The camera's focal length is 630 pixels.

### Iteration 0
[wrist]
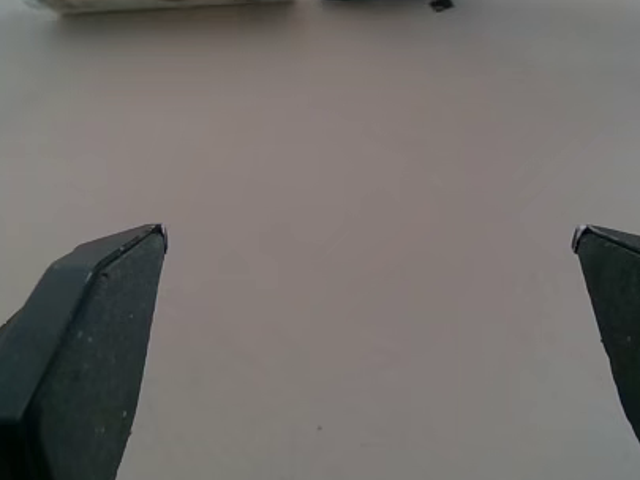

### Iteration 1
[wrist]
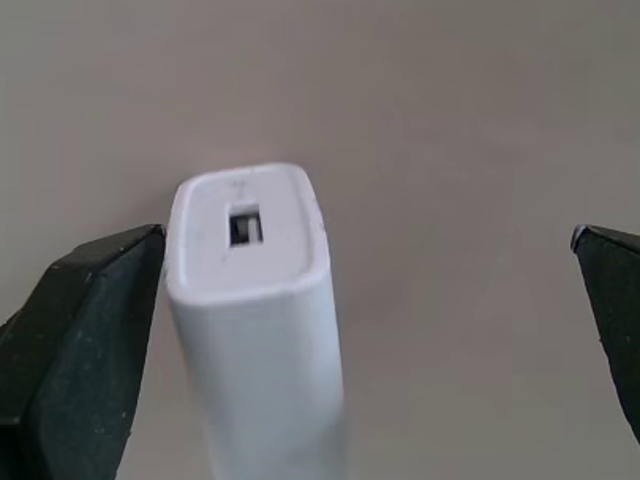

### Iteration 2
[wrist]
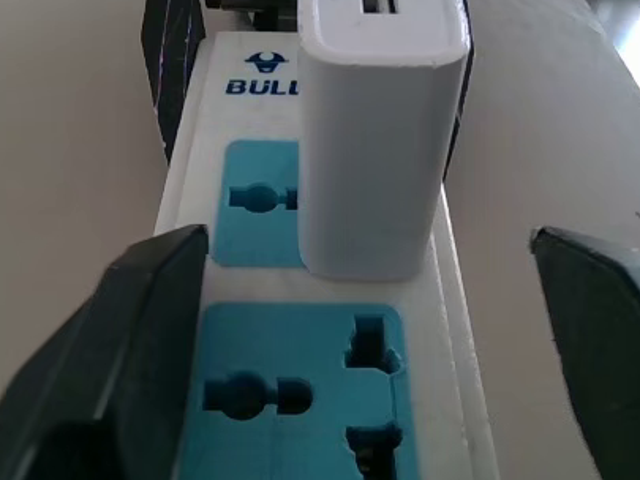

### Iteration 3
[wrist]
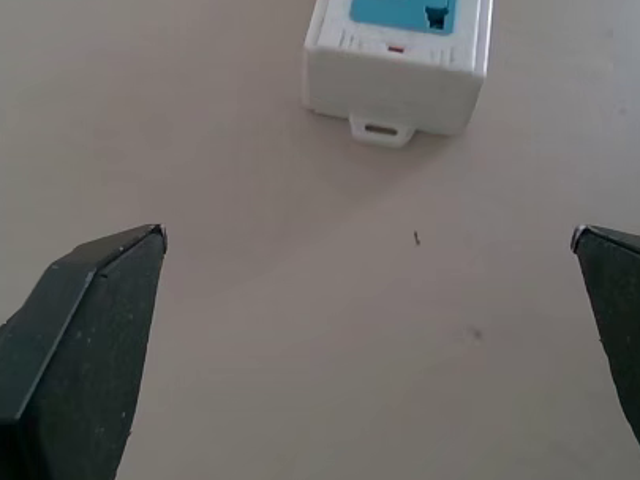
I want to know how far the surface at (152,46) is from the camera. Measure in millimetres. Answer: 229 millimetres.
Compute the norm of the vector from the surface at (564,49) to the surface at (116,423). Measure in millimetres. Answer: 218 millimetres.
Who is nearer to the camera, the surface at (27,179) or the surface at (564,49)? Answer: The surface at (27,179).
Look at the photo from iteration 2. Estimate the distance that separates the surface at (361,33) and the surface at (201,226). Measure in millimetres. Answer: 43 millimetres.
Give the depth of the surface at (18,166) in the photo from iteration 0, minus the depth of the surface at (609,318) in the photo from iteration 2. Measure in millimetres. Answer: 259 millimetres.
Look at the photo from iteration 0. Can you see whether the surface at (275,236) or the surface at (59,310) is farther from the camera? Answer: The surface at (275,236).
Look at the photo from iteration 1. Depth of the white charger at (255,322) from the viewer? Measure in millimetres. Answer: 89 millimetres.
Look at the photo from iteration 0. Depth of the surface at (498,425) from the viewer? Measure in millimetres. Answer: 226 millimetres.
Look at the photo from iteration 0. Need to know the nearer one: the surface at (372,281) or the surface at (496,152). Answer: The surface at (372,281).
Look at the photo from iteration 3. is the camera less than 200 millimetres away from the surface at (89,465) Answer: Yes.
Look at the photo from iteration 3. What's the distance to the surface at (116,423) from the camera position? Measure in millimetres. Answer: 80 millimetres.
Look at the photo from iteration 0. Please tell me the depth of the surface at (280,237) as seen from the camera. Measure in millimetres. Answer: 290 millimetres.
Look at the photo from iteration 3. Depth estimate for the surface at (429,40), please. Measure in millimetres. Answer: 189 millimetres.
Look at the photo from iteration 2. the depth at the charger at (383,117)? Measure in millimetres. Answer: 82 millimetres.
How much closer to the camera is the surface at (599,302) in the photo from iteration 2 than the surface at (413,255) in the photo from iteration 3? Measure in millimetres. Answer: 110 millimetres.
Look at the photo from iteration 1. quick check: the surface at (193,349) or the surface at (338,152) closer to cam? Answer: The surface at (193,349).
